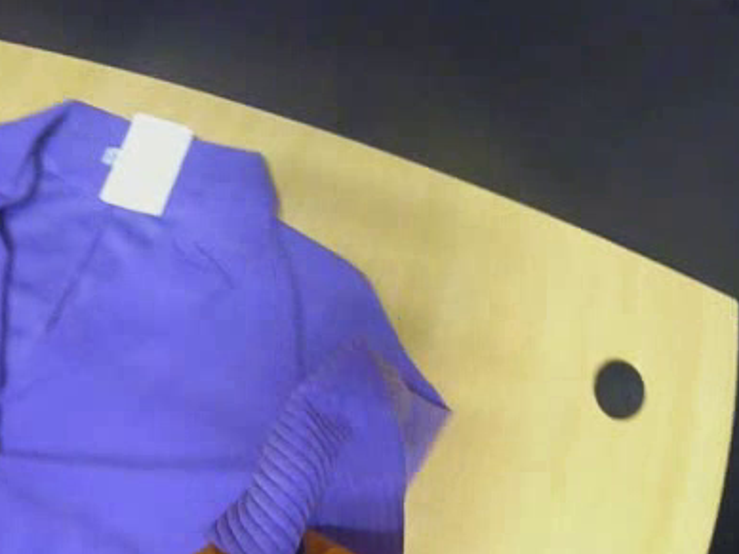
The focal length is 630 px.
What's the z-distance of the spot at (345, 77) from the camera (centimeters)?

40.6

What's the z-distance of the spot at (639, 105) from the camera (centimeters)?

33.2

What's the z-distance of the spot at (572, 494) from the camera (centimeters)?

41.8

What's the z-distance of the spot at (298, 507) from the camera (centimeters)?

14.0

